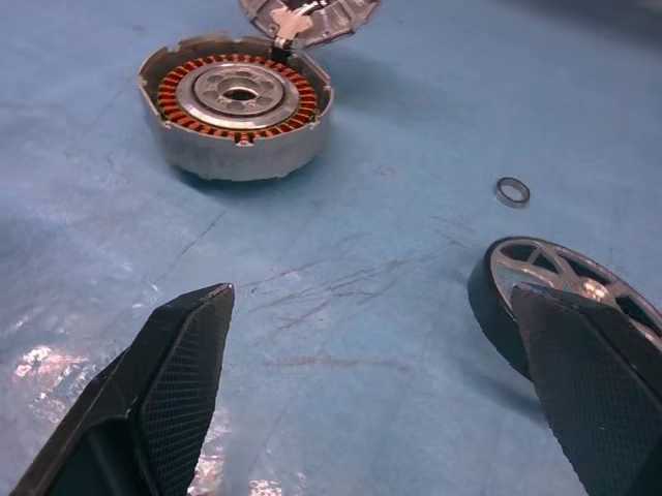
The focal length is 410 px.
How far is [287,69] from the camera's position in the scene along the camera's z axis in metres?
0.243

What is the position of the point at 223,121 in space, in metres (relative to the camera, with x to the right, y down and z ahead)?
(-0.051, -0.064, 0.204)

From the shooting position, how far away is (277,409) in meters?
0.150

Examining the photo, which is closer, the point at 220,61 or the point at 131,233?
the point at 131,233

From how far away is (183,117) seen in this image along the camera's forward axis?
0.205m

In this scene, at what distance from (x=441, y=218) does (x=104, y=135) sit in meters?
0.191

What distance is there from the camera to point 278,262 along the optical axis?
0.621ft

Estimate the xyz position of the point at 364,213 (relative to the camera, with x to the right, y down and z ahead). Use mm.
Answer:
(20, -19, 217)

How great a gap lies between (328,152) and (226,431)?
16.0 cm

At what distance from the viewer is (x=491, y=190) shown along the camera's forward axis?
24.7 centimetres

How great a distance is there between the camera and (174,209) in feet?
0.651

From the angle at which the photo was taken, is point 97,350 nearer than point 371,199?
Yes

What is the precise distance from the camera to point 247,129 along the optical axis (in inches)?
8.02

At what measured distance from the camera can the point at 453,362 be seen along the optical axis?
172 millimetres

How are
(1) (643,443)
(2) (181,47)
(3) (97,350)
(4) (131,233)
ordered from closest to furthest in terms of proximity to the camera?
(1) (643,443) < (3) (97,350) < (4) (131,233) < (2) (181,47)

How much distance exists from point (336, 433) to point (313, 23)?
22.1cm

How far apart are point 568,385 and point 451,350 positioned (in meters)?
0.098

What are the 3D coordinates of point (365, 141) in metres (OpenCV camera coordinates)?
(0.025, -0.067, 0.254)

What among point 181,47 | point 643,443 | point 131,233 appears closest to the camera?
point 643,443

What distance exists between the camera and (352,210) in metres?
0.216

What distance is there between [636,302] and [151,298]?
0.219 metres

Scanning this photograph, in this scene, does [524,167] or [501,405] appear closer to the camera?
[501,405]

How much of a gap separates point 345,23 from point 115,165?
6.09 inches
